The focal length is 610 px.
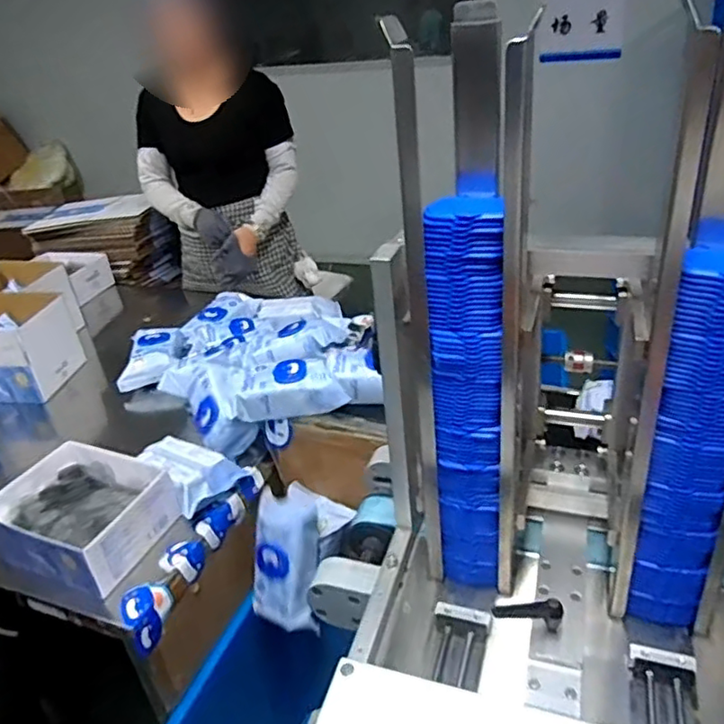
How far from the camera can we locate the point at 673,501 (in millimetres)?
558

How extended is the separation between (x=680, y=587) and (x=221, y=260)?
1.42 metres

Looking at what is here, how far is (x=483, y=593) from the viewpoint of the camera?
2.276ft

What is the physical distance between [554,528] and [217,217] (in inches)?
52.58

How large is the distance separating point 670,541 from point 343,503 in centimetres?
69.3

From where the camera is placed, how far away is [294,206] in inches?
71.37

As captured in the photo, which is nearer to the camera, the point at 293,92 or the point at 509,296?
the point at 509,296

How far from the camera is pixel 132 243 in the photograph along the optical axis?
2.05m

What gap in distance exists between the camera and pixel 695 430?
20.14 inches

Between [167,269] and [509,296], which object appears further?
[167,269]

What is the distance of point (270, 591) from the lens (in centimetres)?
115.1

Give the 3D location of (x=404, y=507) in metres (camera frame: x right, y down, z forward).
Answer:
(0.052, 0.173, 0.741)

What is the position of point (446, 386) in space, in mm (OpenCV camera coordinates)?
(80, 21, 569)

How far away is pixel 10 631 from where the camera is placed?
1.11 meters

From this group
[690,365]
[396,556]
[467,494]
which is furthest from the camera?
[396,556]

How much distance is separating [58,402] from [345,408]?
2.594 feet

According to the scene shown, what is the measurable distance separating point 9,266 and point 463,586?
1681 millimetres

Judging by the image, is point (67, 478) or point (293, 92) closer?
point (67, 478)

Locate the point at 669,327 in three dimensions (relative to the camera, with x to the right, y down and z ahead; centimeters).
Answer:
(24.5, -2.8, 47.3)

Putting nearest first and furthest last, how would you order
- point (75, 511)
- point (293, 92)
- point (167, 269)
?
point (75, 511) → point (293, 92) → point (167, 269)

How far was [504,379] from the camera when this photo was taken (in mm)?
549

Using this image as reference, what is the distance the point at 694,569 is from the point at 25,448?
1.50 metres

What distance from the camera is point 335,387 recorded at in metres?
1.16
